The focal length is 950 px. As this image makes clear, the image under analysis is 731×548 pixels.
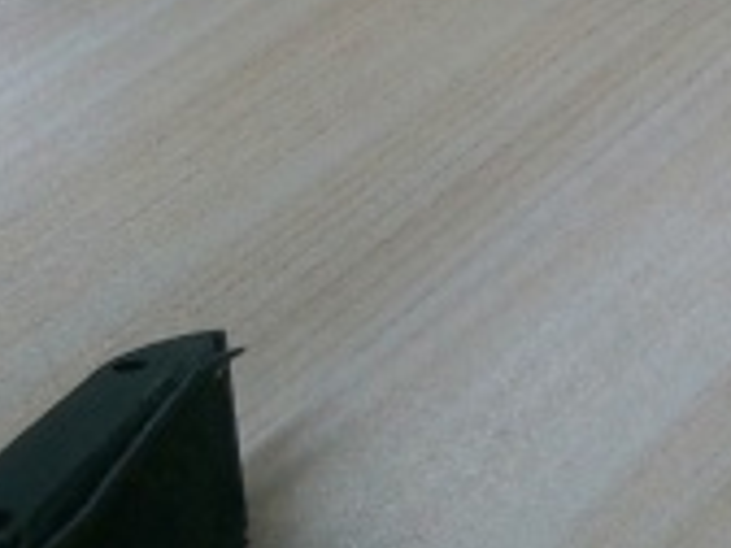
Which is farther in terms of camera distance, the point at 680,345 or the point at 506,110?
the point at 506,110

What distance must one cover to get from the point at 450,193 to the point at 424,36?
0.028m

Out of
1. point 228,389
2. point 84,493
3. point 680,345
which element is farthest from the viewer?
point 680,345

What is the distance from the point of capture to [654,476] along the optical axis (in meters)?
0.101

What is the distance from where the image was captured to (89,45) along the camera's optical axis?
148 millimetres

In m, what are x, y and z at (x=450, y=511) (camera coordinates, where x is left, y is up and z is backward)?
(-0.010, -0.026, -0.103)

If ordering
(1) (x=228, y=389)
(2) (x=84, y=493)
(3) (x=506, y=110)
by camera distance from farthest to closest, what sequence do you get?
(3) (x=506, y=110) → (1) (x=228, y=389) → (2) (x=84, y=493)

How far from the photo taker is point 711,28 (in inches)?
5.26

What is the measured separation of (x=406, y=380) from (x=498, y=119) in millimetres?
41

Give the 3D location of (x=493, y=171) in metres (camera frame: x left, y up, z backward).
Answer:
(-0.017, 0.014, -0.126)

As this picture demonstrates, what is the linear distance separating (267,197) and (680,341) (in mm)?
57

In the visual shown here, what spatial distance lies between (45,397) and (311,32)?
0.063 meters

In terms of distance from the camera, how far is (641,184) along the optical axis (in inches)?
4.77

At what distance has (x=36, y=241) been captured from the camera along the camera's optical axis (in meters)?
0.130

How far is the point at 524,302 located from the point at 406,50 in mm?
45

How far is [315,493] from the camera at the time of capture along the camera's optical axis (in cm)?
10.6

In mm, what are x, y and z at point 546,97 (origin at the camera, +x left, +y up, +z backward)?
(-26, 25, -131)

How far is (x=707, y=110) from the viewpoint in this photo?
126 millimetres

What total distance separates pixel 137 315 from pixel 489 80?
0.057 meters

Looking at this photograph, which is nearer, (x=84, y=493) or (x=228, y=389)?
(x=84, y=493)

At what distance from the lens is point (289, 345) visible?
0.383 feet

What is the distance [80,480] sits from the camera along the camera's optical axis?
66 mm

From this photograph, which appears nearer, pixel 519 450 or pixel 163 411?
pixel 163 411
